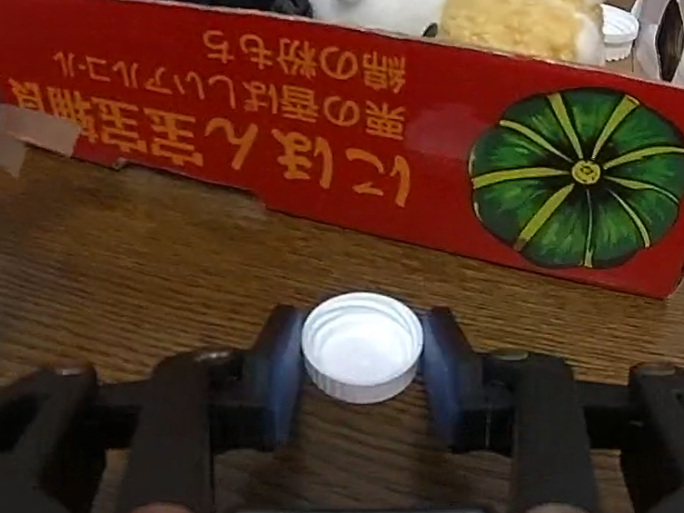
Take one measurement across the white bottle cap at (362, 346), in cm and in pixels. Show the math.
True size ≈ 2.7 cm
Opposite edges: (362, 291), (362, 404)
Size in pixels = 404 - 291 = 113 px
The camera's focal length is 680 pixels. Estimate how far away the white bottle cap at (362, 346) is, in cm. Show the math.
Distance from the camera = focal length · true size / size in pixels = 680 · 2.7 / 113 = 16.2 cm
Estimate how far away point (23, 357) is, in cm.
16.4
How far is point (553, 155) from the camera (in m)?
0.170
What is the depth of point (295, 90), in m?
0.185
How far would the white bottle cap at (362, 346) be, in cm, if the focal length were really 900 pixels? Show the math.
Distance from the camera = focal length · true size / size in pixels = 900 · 2.7 / 113 = 21.5 cm
